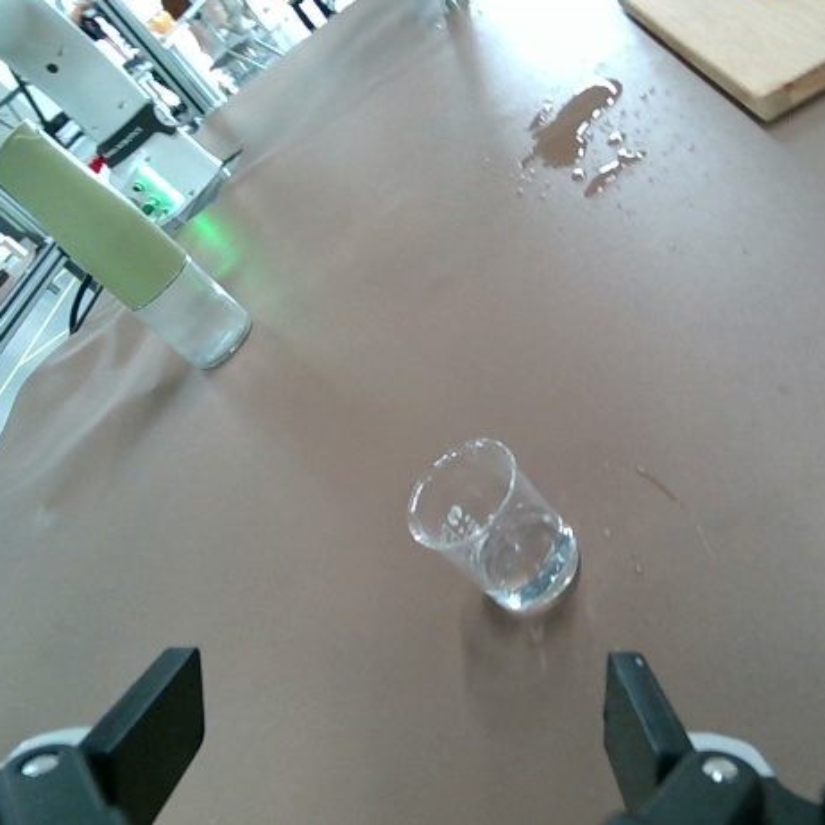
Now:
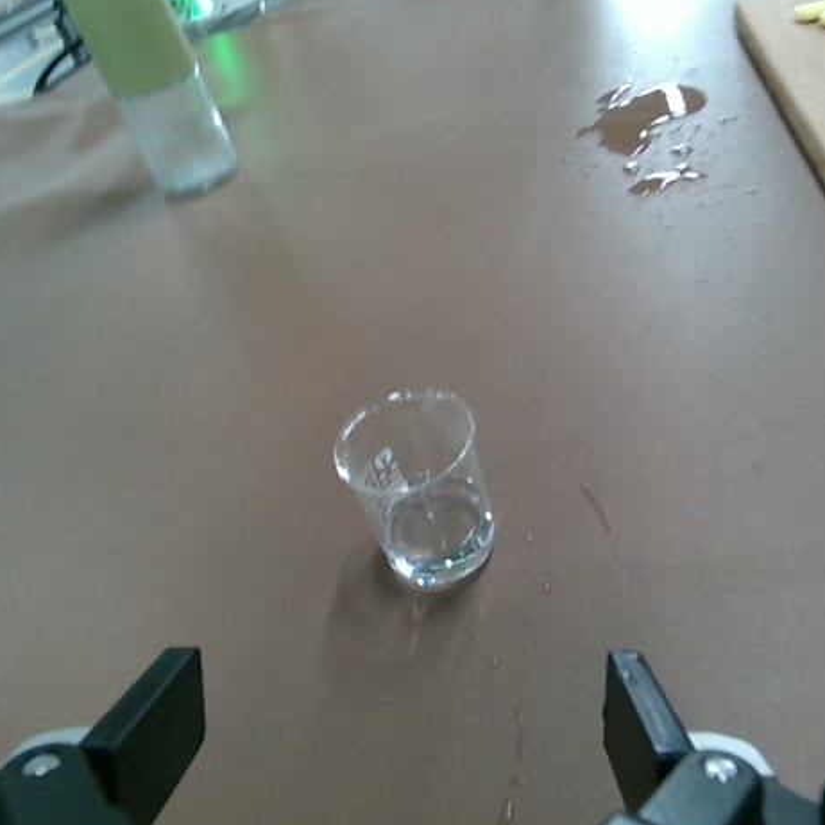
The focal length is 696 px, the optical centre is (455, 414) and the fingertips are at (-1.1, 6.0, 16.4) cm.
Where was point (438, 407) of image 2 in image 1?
[481, 454]
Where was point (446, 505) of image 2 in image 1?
[527, 533]
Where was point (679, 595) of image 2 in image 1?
[756, 529]
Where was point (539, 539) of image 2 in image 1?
[616, 530]
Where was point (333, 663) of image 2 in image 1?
[482, 705]
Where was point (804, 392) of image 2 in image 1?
[802, 304]
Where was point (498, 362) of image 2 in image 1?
[525, 392]
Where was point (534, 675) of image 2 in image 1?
[656, 649]
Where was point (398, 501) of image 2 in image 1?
[483, 546]
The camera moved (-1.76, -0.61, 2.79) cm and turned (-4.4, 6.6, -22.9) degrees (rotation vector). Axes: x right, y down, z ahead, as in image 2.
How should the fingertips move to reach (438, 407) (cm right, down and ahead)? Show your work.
In image 1: (481, 454)
Lens distortion: small
With the camera's turn undone = (481, 454) rotated by (4.4, -6.6, 22.9) degrees = (396, 393)
Parallax in x = 396 - 438 = -42 px
Pixels from centre = 396 - 455 = -59 px
Depth = (focal length * move right - pixels from centre * move ahead) / parallax = (696 * (-1.76) - (-59) * 2.79) / (-42) = (-1224.96 - (-164.61)) / (-42) = -1060.35 / (-42) = 25.2 cm
Right of the camera = (x - centre x) * depth / focal length = (438 - 455) * 25.2 / 696 = -0.6 cm
Down from the camera = (y - centre y) * depth / focal length = (407 - 414) * 25.2 / 696 = -0.3 cm
Offset = (right, down, depth) - fingertips = (-0.6, -0.3, 25.2) - (-1.1, 6.0, 16.4) = (0.5, -6.3, 8.8) cm
Between the fingers? no
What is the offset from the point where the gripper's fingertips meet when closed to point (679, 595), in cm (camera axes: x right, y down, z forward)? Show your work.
In image 1: (756, 529)
Lens distortion: small
With the camera's turn undone = (756, 529) rotated by (4.4, -6.6, 22.9) degrees = (610, 560)
Parallax in x = 610 - 679 = -69 px
Pixels from centre = 610 - 455 = 155 px
Depth = (focal length * move right - pixels from centre * move ahead) / parallax = (696 * (-1.76) - 155 * 2.79) / (-69) = (-1224.96 - 432.45) / (-69) = -1657.41 / (-69) = 24.0 cm
Right of the camera = (x - centre x) * depth / focal length = (679 - 455) * 24.0 / 696 = 7.7 cm
Down from the camera = (y - centre y) * depth / focal length = (595 - 414) * 24.0 / 696 = 6.2 cm
Offset = (right, down, depth) - fingertips = (7.7, 6.2, 24.0) - (-1.1, 6.0, 16.4) = (8.8, 0.2, 7.6) cm
Between the fingers? no
